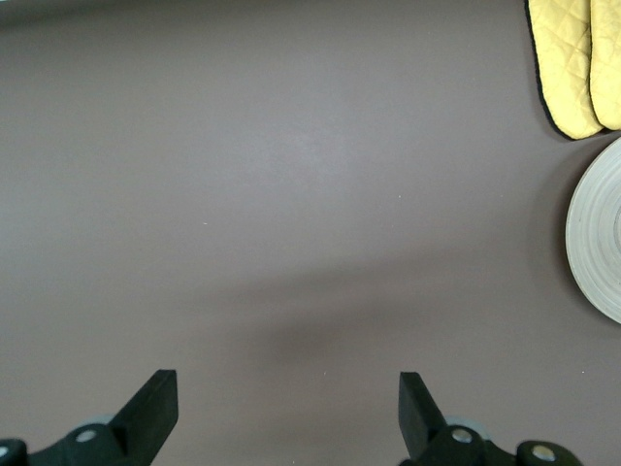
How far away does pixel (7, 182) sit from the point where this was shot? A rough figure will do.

53 cm

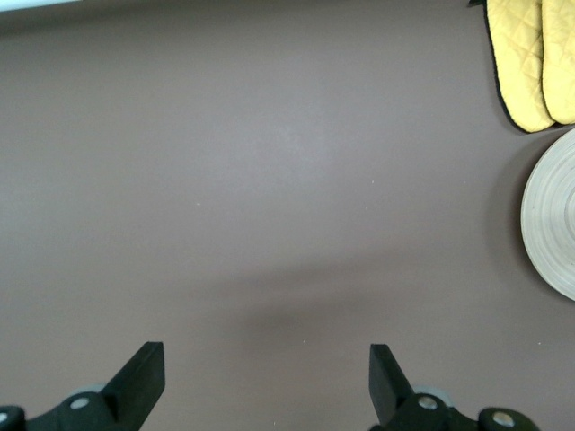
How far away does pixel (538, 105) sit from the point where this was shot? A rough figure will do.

52 cm

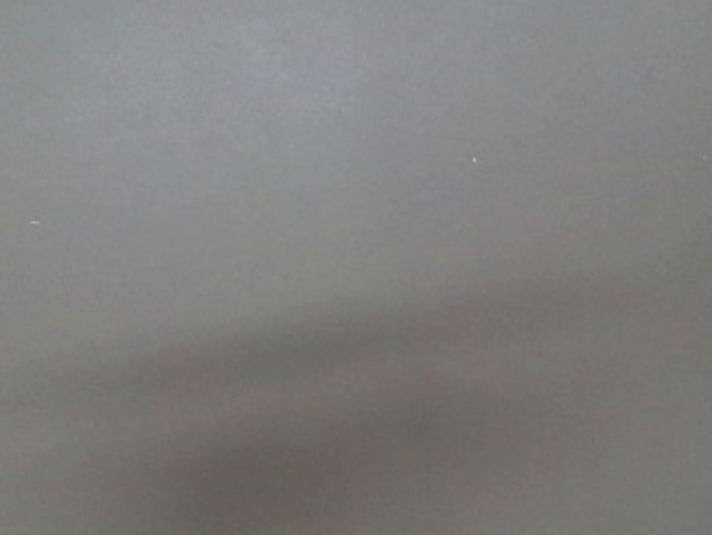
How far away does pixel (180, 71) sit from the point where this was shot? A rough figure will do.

52 cm

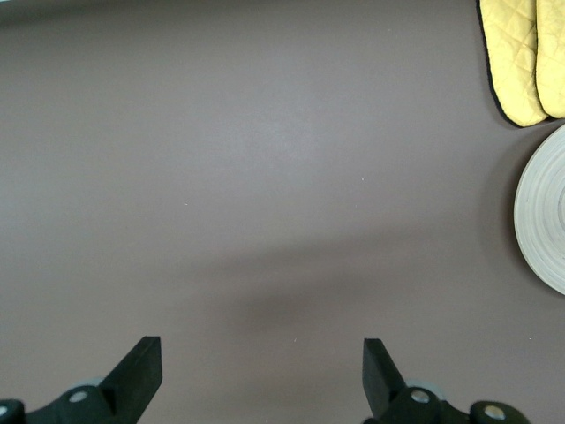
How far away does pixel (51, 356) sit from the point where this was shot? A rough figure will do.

56 cm

